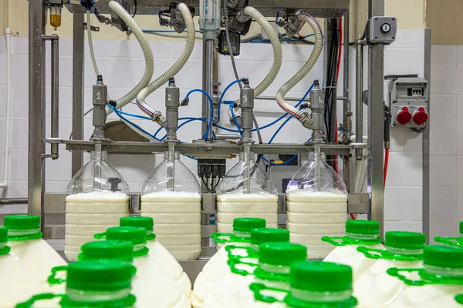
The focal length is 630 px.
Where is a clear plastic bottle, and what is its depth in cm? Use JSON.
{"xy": [93, 202], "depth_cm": 167.1}
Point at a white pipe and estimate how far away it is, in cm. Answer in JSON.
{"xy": [275, 52], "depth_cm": 194.7}
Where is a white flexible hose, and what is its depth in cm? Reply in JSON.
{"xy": [303, 68], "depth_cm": 201.0}
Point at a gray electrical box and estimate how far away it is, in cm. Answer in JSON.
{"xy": [409, 102], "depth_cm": 261.9}
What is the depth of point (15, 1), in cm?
282.3
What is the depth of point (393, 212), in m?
2.67
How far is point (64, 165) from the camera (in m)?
2.80
